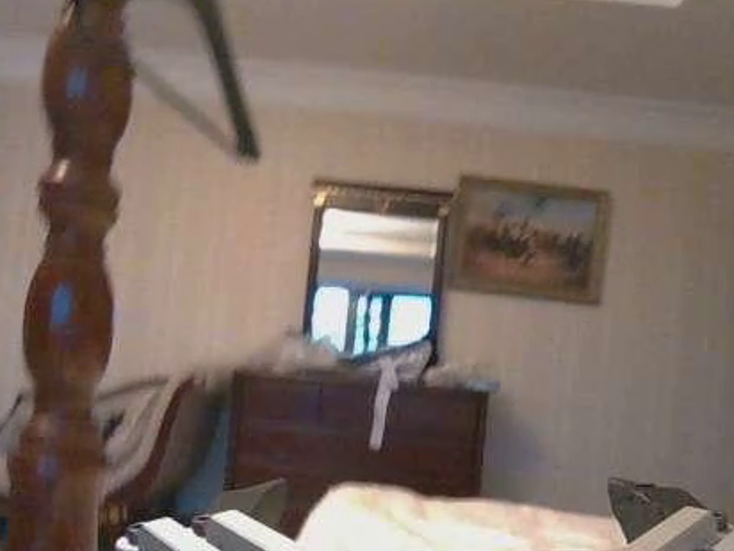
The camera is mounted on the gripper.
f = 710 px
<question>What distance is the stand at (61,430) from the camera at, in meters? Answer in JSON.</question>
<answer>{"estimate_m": 0.659}</answer>
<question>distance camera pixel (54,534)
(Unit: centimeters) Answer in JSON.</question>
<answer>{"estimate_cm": 64.3}</answer>
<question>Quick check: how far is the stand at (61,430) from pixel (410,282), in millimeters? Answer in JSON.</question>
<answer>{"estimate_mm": 3090}</answer>
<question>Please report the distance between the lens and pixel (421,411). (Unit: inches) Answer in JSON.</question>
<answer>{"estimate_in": 124.9}</answer>
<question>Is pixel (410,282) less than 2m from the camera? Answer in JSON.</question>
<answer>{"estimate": false}</answer>
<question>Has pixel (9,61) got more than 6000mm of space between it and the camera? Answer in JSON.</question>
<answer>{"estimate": false}</answer>
